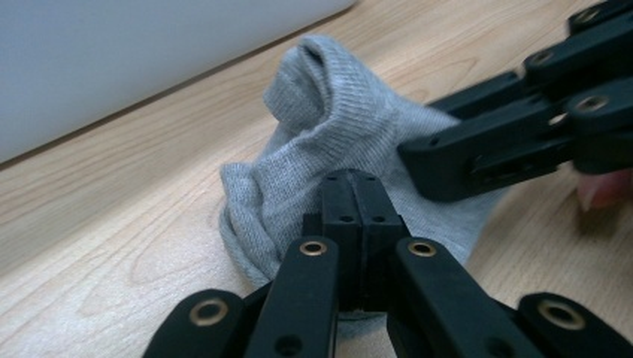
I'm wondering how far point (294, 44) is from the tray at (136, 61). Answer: 8.6 cm
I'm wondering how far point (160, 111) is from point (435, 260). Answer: 13.5 cm
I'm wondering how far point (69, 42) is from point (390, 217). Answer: 12.1 cm
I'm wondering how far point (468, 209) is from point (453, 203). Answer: 0.6 cm
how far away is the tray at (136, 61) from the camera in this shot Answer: 13.1 cm
